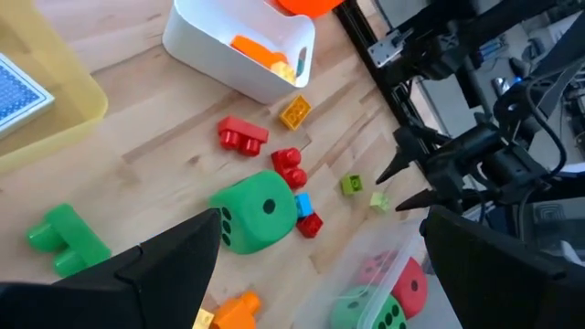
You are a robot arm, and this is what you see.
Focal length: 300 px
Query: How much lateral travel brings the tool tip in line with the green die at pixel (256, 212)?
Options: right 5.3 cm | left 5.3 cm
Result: left 5.3 cm
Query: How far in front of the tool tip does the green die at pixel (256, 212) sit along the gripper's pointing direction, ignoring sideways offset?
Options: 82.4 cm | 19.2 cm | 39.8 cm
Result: 19.2 cm
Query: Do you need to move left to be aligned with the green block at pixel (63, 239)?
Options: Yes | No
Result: Yes
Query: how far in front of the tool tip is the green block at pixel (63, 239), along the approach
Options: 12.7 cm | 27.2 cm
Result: 12.7 cm
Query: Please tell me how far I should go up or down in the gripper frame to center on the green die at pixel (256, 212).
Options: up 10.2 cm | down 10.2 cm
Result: down 10.2 cm
